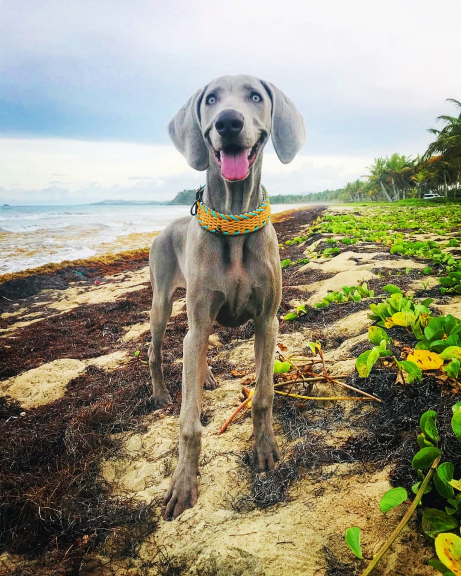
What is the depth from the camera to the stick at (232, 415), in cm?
75.9
